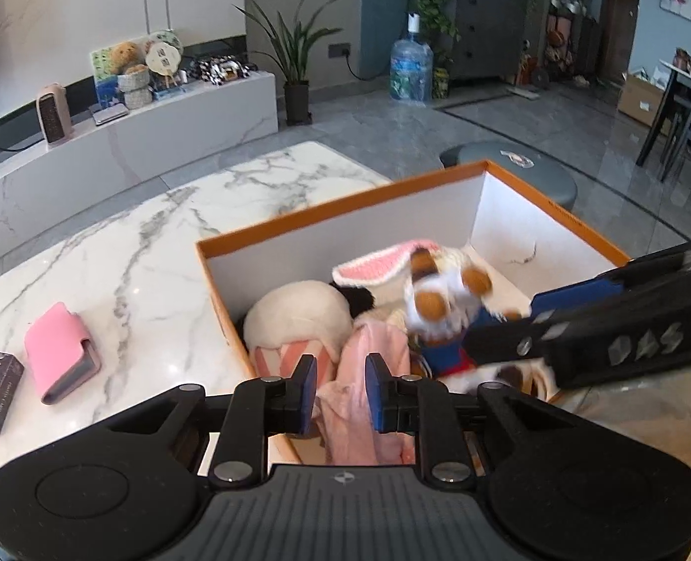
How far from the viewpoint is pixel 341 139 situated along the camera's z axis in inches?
64.54

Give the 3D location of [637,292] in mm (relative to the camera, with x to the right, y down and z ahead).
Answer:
(100, 5, 99)

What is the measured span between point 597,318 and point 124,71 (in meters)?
1.687

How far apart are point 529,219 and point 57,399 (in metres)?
0.487

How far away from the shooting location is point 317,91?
6.564ft

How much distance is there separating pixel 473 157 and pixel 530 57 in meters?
3.218

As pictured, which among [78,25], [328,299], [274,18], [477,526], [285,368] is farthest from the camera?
[274,18]

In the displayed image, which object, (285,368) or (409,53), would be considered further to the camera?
(409,53)

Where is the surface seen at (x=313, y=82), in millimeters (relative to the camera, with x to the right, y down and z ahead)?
(-184, -1153, 1955)

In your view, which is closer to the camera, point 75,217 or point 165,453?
point 165,453

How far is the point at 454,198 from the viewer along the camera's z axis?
35.6cm

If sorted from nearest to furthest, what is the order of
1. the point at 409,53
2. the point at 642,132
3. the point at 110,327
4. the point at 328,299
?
the point at 328,299
the point at 110,327
the point at 409,53
the point at 642,132

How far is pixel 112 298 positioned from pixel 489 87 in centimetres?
307.3

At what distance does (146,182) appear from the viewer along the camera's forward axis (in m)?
1.370

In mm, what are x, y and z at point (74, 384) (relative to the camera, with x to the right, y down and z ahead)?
(-256, 99, 273)

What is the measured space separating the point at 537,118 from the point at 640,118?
5.791ft

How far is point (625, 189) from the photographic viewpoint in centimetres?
146.1

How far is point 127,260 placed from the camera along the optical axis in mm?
404

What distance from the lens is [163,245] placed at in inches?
16.74

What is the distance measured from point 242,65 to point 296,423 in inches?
68.65

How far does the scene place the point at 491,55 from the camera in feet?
7.646

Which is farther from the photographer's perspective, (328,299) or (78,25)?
(78,25)

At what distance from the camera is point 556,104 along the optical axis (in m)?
2.519
